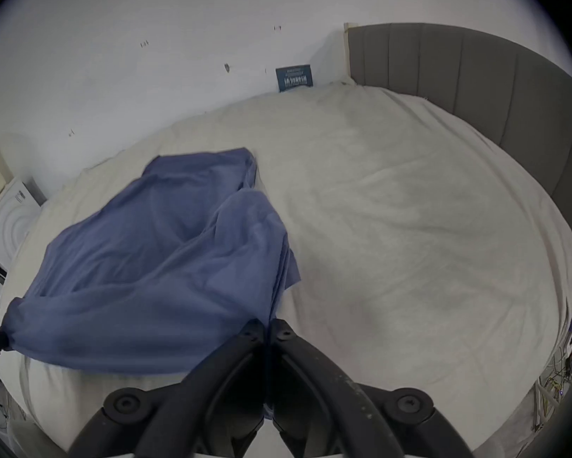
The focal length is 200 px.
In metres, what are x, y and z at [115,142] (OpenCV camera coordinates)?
(-0.936, -0.497, 0.770)

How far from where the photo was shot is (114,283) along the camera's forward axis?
0.631ft

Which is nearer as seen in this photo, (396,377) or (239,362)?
(239,362)

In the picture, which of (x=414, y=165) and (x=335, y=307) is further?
(x=414, y=165)

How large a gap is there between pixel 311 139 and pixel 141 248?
344 millimetres

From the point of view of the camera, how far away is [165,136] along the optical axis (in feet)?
2.056

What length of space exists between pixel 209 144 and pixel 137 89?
762 millimetres

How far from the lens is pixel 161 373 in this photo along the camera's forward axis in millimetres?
131

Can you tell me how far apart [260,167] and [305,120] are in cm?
21.2

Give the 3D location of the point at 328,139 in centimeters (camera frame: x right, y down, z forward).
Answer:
(8.2, -16.9, 34.9)

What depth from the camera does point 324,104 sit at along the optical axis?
514 millimetres

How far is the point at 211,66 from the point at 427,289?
3.595ft

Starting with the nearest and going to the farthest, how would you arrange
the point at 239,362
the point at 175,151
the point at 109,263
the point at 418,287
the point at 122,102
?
the point at 239,362, the point at 418,287, the point at 109,263, the point at 175,151, the point at 122,102

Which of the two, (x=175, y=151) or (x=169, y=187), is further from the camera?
(x=175, y=151)

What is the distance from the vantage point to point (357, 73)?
2.290 ft

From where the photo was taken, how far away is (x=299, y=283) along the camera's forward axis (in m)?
0.188

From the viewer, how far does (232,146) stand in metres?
0.392

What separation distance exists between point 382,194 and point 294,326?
0.200 metres

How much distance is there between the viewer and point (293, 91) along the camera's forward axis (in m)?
0.788

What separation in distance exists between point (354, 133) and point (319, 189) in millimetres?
185

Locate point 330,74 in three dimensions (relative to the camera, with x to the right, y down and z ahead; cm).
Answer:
(25.3, -81.6, 84.2)

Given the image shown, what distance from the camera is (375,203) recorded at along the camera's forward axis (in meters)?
0.240

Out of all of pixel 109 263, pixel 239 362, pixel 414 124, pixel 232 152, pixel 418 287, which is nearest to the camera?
pixel 239 362
